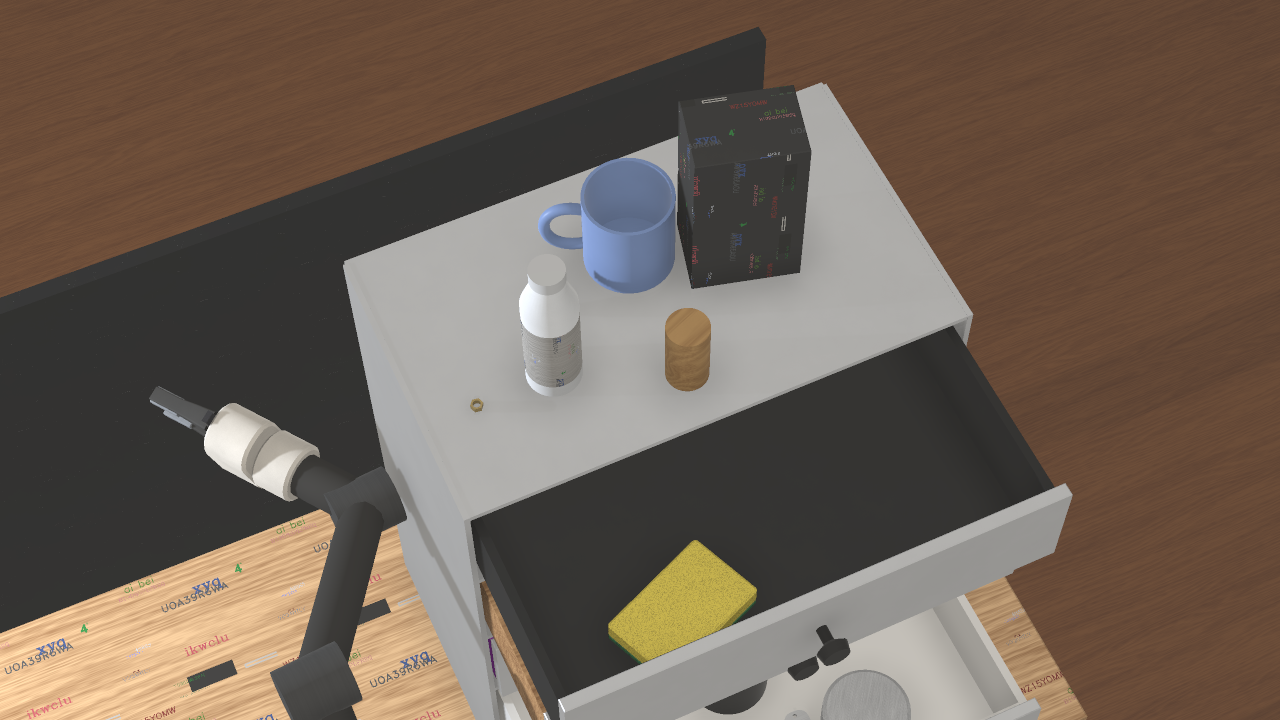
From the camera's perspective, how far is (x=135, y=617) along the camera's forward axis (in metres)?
2.431

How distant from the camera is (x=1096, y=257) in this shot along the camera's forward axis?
3.784 metres

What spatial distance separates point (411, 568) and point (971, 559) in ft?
2.420

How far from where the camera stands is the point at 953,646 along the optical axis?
2275 millimetres

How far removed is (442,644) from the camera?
2402 mm

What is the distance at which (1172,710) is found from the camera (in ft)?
11.049

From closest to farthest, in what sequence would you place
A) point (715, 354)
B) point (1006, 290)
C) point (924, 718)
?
point (715, 354)
point (924, 718)
point (1006, 290)

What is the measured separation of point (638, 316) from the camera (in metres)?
1.945

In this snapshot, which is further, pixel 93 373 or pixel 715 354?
pixel 93 373

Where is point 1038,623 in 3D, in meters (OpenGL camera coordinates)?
(0.594, -0.393, -3.442)

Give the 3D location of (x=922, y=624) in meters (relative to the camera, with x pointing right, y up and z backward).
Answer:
(0.280, -0.262, -2.288)

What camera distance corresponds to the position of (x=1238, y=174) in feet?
12.695

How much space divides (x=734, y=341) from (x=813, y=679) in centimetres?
47.1

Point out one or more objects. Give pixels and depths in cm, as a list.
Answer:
- bottle (550,328): 181.5 cm
- sponge (682,605): 189.9 cm

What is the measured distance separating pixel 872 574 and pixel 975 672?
46.1 centimetres

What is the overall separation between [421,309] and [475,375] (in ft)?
0.266

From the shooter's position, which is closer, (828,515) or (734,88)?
(828,515)

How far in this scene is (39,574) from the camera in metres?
2.839
